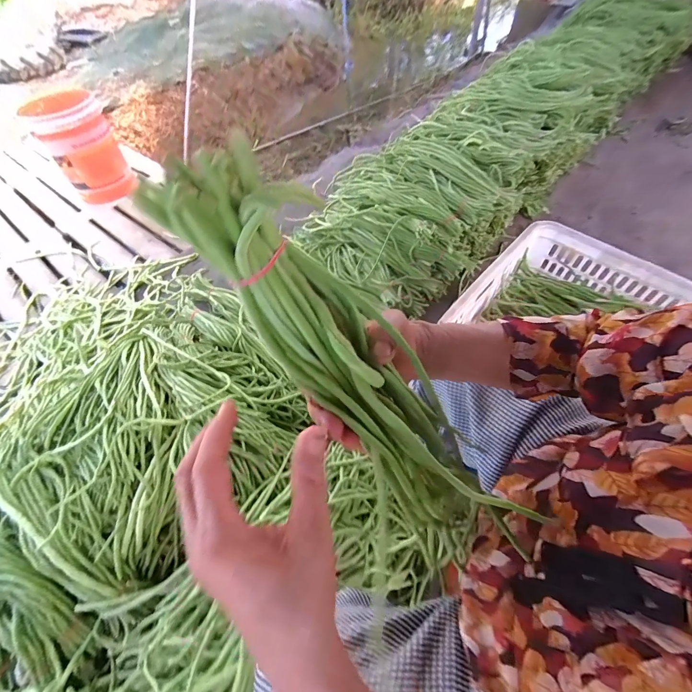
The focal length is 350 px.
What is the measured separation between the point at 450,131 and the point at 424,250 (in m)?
0.518

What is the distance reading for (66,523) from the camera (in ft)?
2.049

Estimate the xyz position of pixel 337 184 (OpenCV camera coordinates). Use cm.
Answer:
(-3.4, -61.9, 134.3)

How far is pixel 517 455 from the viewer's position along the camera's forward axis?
17.86 inches

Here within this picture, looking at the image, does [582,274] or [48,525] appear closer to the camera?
[48,525]

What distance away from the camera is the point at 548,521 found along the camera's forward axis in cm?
25.5

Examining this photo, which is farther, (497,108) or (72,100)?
(72,100)

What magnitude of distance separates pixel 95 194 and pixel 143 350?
1.223 m

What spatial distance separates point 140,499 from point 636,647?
67.7cm

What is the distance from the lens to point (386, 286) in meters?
1.011

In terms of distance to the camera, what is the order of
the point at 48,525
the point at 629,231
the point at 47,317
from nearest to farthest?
the point at 48,525 → the point at 47,317 → the point at 629,231

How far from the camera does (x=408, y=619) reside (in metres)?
0.375

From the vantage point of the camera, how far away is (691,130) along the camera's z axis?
60.02 inches

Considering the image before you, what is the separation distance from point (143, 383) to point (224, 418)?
642 mm

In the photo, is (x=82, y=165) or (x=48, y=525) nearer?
(x=48, y=525)

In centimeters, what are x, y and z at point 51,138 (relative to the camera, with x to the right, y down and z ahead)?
(-113.8, -80.2, 135.4)

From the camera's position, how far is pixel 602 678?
6.67 inches

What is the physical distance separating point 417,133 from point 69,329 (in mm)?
1306

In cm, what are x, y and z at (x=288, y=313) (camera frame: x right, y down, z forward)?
(-3.7, -2.1, 22.3)

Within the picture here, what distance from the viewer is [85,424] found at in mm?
705

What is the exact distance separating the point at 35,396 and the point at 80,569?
19.35 inches

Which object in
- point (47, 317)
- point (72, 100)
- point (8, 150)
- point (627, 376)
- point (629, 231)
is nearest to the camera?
point (627, 376)

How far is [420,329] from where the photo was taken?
0.334 meters
